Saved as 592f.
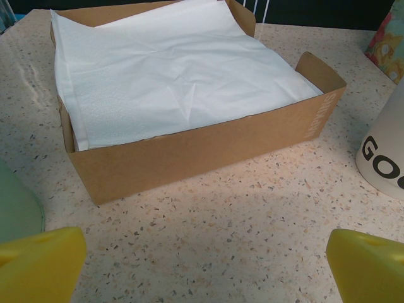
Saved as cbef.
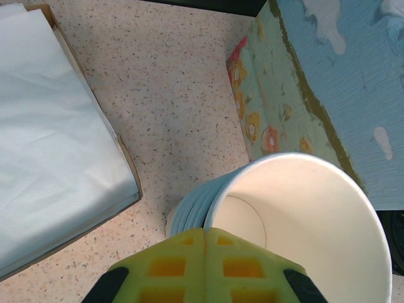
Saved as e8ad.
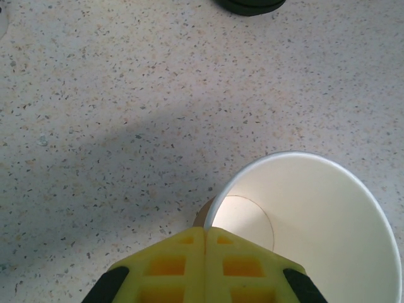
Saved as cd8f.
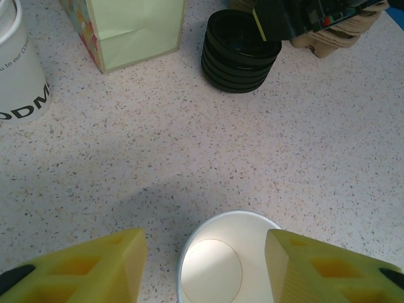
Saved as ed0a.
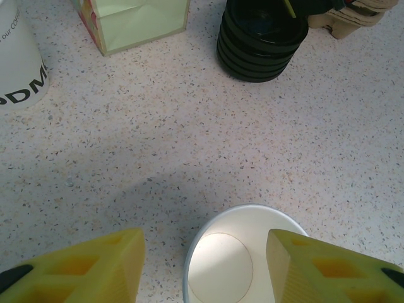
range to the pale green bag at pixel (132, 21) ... 26 centimetres
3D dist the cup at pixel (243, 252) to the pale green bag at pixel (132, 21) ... 26 centimetres
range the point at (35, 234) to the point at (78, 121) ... 11 centimetres
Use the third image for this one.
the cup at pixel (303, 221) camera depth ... 15 centimetres
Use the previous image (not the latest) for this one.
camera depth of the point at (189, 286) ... 23 centimetres
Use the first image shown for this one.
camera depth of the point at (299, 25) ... 41 centimetres
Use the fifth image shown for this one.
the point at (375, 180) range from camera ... 29 centimetres
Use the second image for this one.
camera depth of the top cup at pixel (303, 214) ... 15 centimetres
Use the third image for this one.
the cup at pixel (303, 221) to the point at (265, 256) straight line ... 9 centimetres
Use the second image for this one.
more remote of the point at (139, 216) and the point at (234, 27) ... the point at (234, 27)
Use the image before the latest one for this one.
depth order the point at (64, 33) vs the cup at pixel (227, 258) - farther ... the point at (64, 33)
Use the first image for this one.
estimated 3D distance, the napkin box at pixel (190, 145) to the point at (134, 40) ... 17 centimetres
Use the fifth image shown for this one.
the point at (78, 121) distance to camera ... 25 centimetres
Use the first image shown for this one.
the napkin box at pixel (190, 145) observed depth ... 17 centimetres
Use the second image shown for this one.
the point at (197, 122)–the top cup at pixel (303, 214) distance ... 19 centimetres
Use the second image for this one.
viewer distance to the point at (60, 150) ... 22 centimetres
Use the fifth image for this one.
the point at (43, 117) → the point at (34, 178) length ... 6 centimetres
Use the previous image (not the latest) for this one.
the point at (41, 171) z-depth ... 24 centimetres
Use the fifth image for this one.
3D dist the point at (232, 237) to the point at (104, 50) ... 24 centimetres
